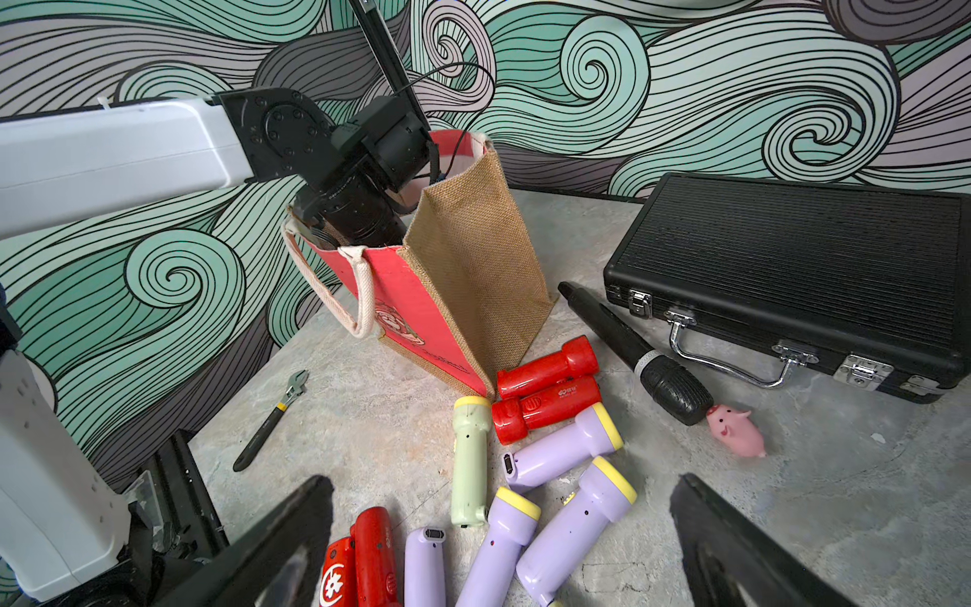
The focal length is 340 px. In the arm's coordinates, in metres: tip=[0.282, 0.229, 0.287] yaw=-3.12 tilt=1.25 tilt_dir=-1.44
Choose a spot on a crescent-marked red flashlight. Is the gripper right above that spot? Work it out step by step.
Crescent-marked red flashlight: at (372, 525)
Where the gripper would land: (597, 604)
Gap right in the image: about -0.221 m
Gap up in the image: about 0.061 m
Image right, in the arm's axes = (cos(yaw), sin(yaw)) = (cos(-3.12), sin(-3.12)) = (-1.000, -0.022)
Image up, in the arm's axes = (-sin(yaw), cos(yaw)) = (0.022, -1.000)
Move = gap right * image right + gap up * image up = -0.221 * (-1.000, -0.022) + 0.061 * (0.022, -1.000) = (0.222, -0.056) m
Target = tip + move = (0.282, 0.229) + (0.222, -0.056) = (0.504, 0.173) m
Distance to move = sqrt(0.222^2 + (-0.056)^2) = 0.229 m
Lined up (within 0.02 m)? 0.229 >= 0.02, so no
